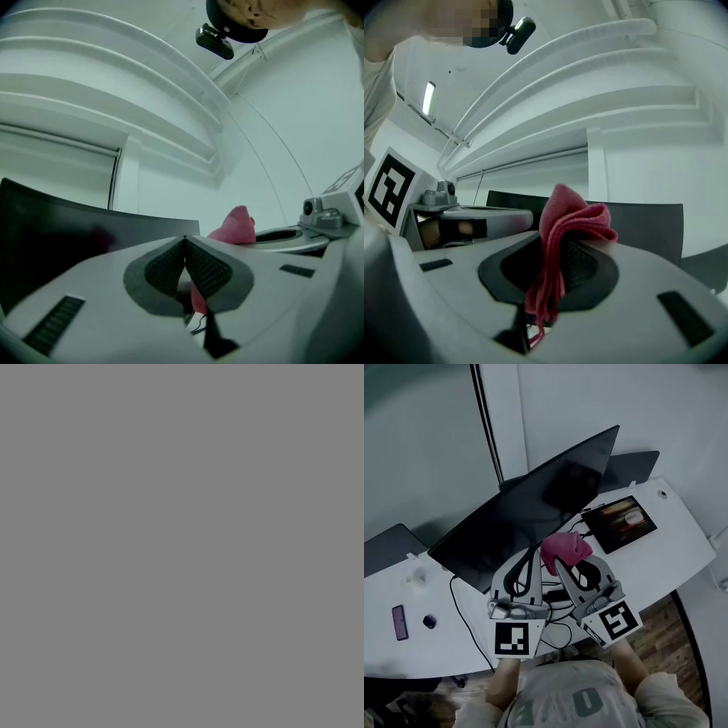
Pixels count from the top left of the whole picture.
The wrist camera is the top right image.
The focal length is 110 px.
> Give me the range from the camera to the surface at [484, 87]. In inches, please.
approximately 57.6 in
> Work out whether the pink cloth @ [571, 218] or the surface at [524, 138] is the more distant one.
the surface at [524, 138]
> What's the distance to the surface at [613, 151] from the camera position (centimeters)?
approximately 54.7 cm
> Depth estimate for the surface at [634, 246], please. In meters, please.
approximately 0.193 m
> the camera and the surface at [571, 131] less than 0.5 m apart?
nope
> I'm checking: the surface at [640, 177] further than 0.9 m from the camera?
nope
